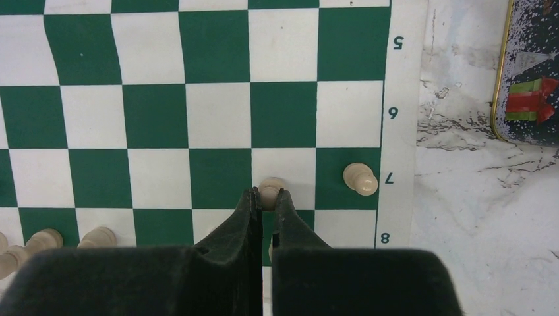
Please report the distance between the lens and the surface at (26, 84). -> 16.4cm
Find the depth of the surface at (206, 112). -> 16.2cm
Estimate the distance from the camera to the surface at (329, 62). -> 15.5cm
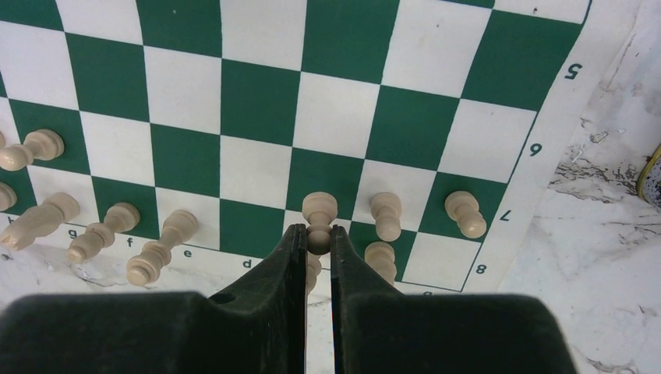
Please report the distance between the lens and the surface at (410, 178). -> 17.3cm
Find the depth of the surface at (83, 142). -> 17.9cm
Estimate the distance from the camera to the surface at (178, 140). -> 17.4cm
